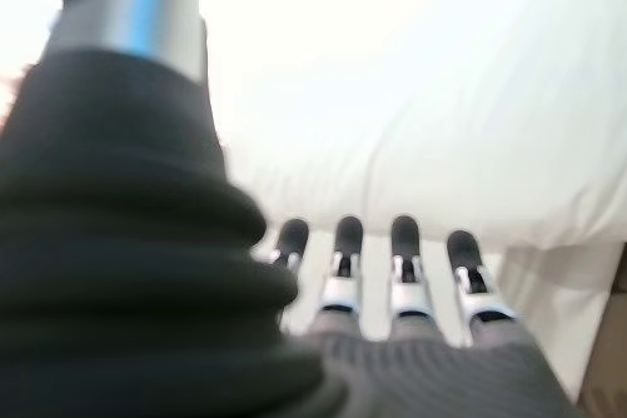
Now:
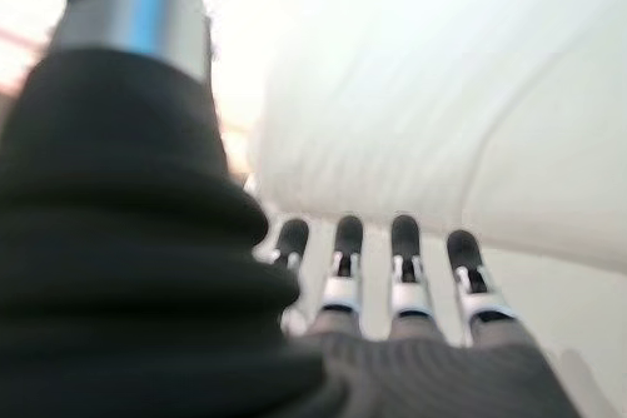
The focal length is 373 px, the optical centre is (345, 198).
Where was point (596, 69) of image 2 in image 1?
[436, 114]
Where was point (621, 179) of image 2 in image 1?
[448, 186]
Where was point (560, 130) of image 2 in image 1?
[418, 155]
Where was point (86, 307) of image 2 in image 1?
on the gripper
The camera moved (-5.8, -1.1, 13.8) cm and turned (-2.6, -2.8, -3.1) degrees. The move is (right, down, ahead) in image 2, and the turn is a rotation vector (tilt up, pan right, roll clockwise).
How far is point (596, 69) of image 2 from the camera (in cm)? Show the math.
Match in image 1: (436, 114)
Lens distortion: small
Without the rotation = (436, 114) rotated by (2.6, 2.8, 3.1) degrees = (462, 100)
Disparity in x = 462 − 596 = -134 px
Pixels from centre = 462 − 345 = 117 px
Depth = (focal length × move right − pixels from centre × move ahead) / disparity = (373 × (-5.8) − 117 × 13.8) / (-134) = (-2163.4 − 1614.6) / (-134) = -3778 / (-134) = 28.2 cm
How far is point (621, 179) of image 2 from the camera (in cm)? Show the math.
Match in image 1: (448, 186)
Lens distortion: small
Without the rotation = (448, 186) rotated by (2.6, 2.8, 3.1) degrees = (469, 175)
Disparity in x = 469 − 621 = -152 px
Pixels from centre = 469 − 345 = 124 px
Depth = (focal length × move right − pixels from centre × move ahead) / disparity = (373 × (-5.8) − 124 × 13.8) / (-152) = (-2163.4 − 1711.2) / (-152) = -3874.6 / (-152) = 25.5 cm
